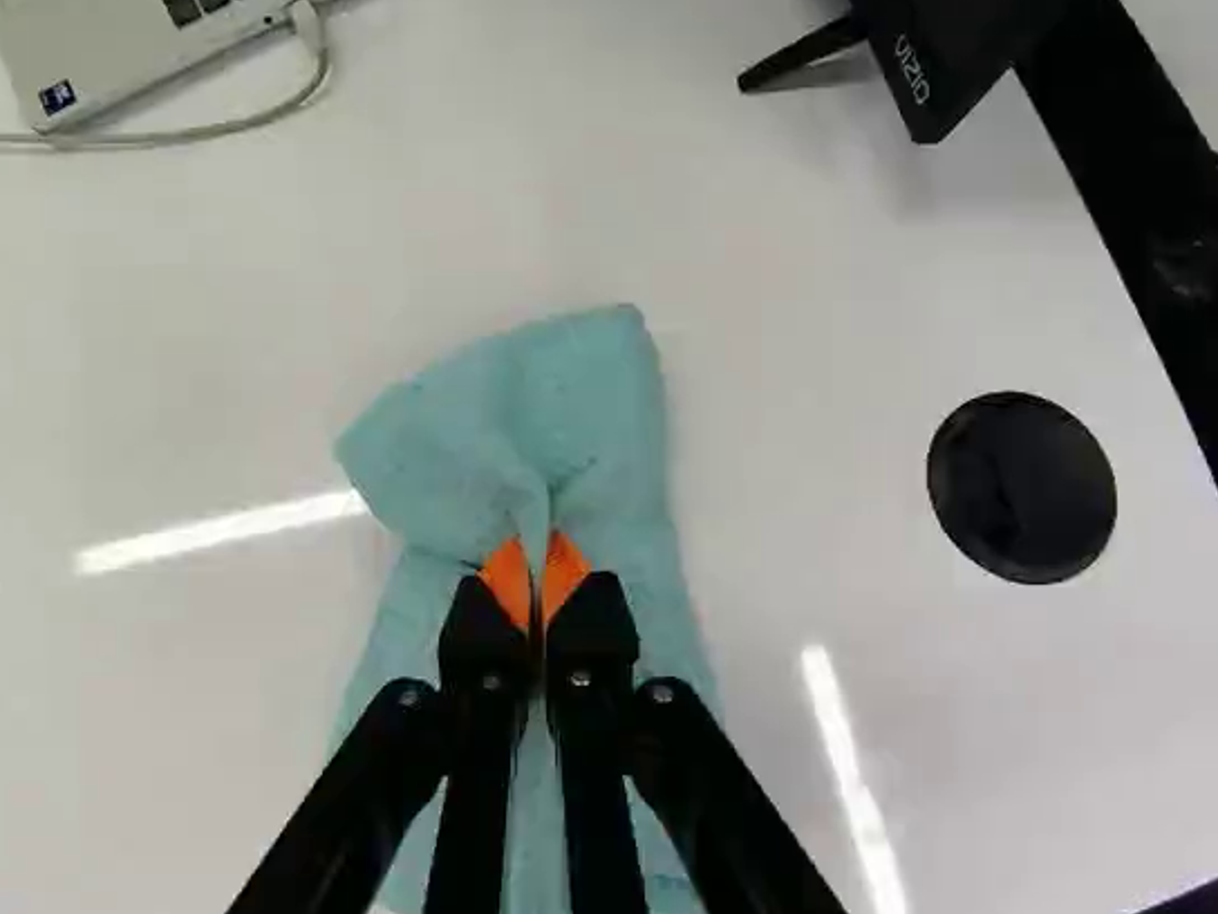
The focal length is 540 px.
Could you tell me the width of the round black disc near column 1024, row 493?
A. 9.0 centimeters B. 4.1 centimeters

A

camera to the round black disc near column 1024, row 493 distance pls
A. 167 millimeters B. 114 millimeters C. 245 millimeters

C

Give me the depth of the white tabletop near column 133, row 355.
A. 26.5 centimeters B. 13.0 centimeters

A

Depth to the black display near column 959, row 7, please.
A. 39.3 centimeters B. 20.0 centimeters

B

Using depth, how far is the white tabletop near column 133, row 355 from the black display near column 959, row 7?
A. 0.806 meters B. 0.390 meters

B

